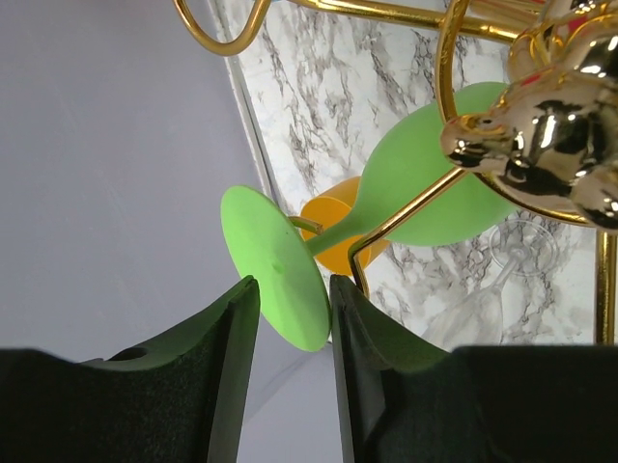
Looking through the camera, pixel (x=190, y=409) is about 6.6 centimetres away.
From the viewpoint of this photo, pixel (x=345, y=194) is 33.1 centimetres away.
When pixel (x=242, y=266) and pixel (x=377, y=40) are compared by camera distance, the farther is pixel (x=377, y=40).
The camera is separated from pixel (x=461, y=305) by 49.4 centimetres.
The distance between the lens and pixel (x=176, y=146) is 55.3 centimetres.
